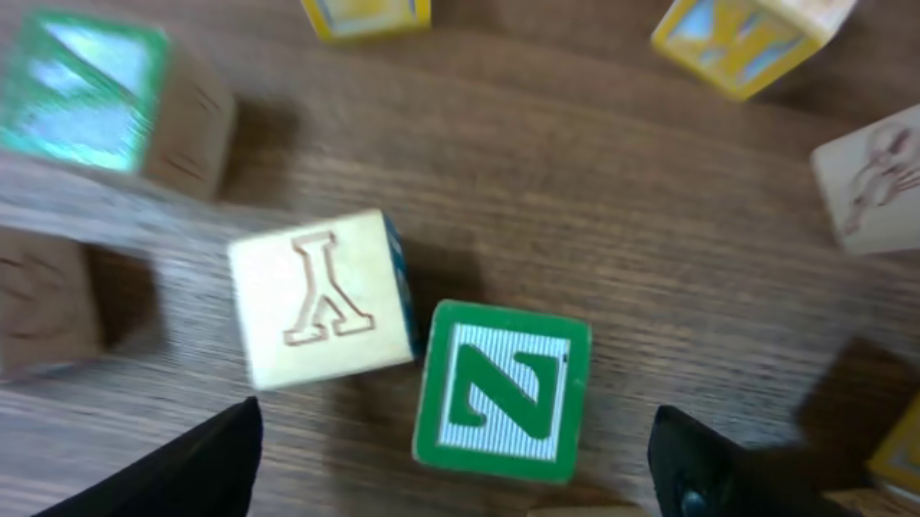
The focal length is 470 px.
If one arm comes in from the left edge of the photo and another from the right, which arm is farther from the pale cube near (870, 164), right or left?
left

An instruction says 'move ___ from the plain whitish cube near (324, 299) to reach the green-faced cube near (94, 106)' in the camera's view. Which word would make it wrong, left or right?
right

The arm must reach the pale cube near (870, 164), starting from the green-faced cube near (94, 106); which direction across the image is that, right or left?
right

